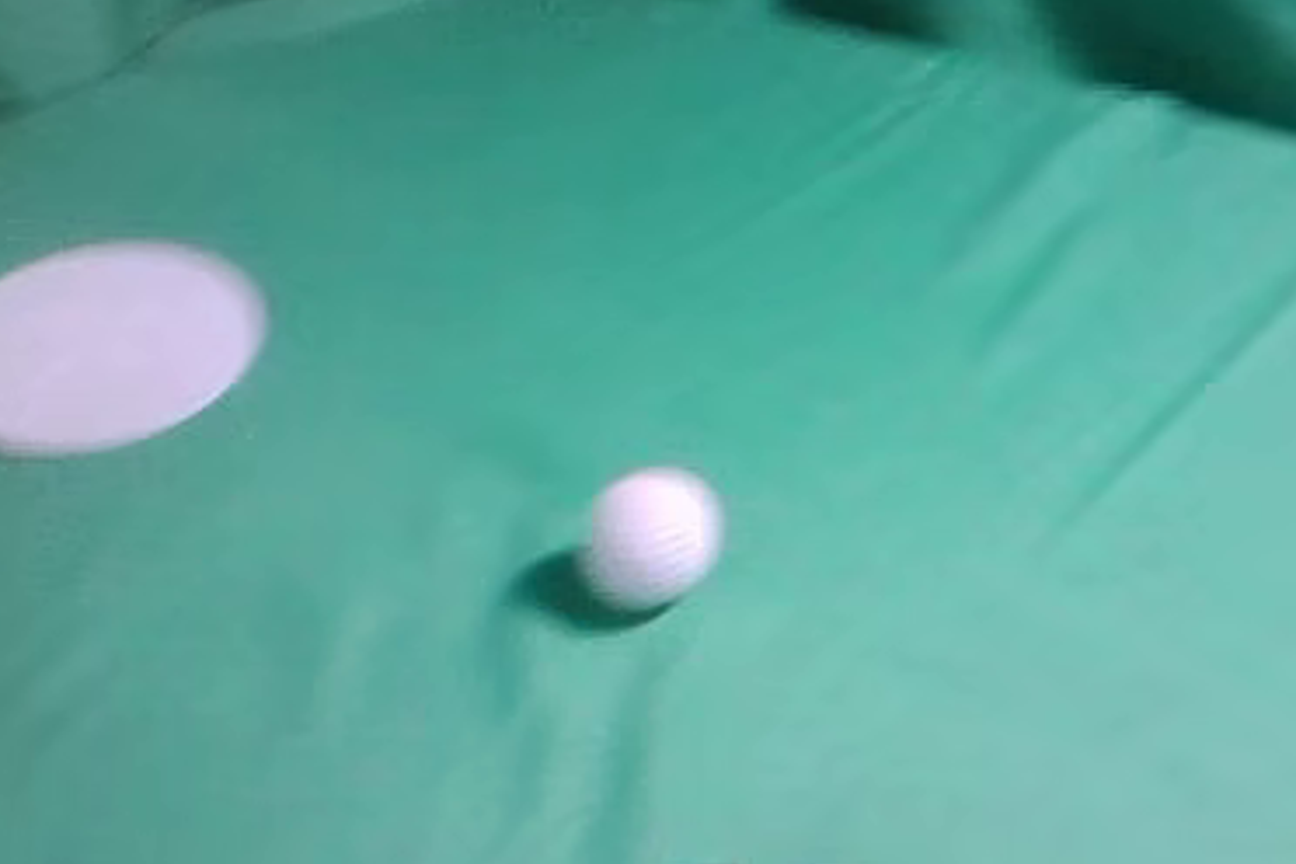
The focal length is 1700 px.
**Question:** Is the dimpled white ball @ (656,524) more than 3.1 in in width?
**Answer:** No

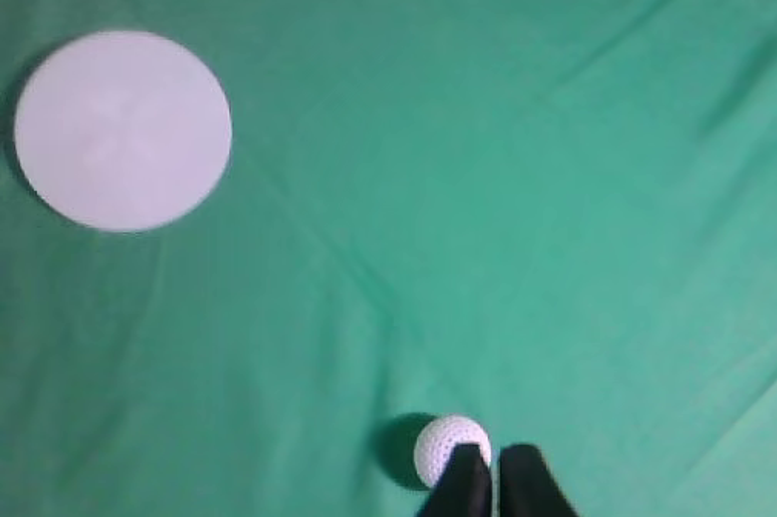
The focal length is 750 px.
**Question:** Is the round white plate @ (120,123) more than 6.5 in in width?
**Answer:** No

